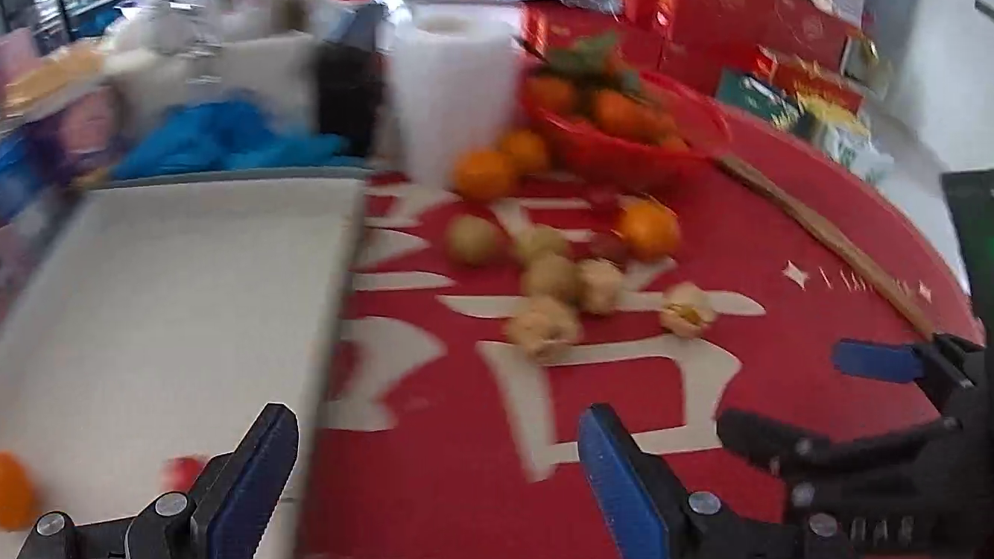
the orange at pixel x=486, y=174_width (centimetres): 4
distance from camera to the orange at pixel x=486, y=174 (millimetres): 260
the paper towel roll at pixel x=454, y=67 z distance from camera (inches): 9
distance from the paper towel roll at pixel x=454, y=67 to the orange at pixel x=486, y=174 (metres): 0.07
